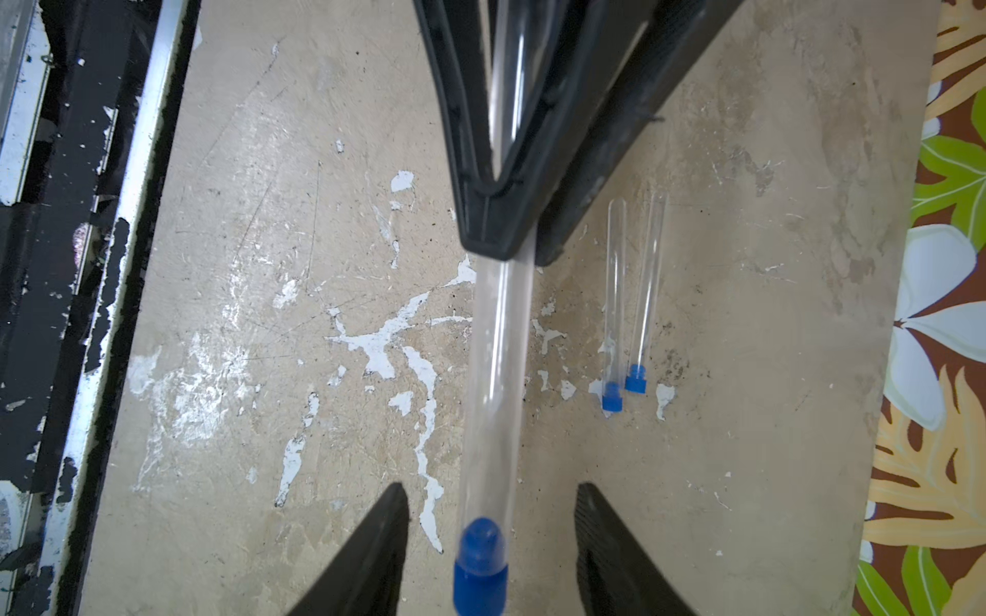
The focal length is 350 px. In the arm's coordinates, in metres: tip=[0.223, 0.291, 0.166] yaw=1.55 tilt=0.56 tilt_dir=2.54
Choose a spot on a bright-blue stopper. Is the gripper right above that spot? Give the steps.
Bright-blue stopper: pixel (480, 557)
Going straight down, the gripper lands at: (493, 504)
Offset right in the picture ≈ -0.005 m
Offset up in the picture ≈ -0.010 m
Picture right, in the arm's axes = (cos(yaw), sin(yaw)) = (cos(1.55), sin(1.55)) = (0.021, 1.000)
Picture up, in the arm's axes = (-sin(yaw), cos(yaw)) = (-1.000, 0.021)
Move = offset right × picture right + offset up × picture up = -0.005 × (0.021, 1.000) + (-0.010) × (-1.000, 0.021) = (0.010, -0.005) m
New position = tip + move = (0.223, 0.291) + (0.010, -0.005) = (0.233, 0.286) m
Length of the move = √(0.010² + (-0.005)²) = 0.011 m
Lined up (within 0.02 m)? 0.011 < 0.02, so yes
